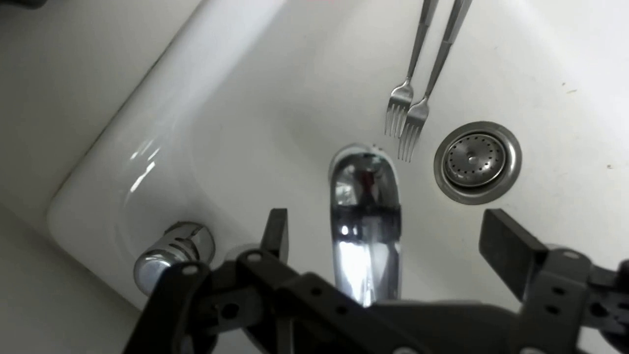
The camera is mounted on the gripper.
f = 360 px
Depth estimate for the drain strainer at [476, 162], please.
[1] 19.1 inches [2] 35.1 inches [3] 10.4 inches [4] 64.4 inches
[1] 19.1 inches
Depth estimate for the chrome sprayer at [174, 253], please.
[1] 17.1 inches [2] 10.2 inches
[2] 10.2 inches
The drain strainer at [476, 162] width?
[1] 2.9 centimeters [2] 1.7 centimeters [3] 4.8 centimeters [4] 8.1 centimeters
[4] 8.1 centimeters
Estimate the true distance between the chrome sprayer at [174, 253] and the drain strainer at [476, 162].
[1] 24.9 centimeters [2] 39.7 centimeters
[2] 39.7 centimeters
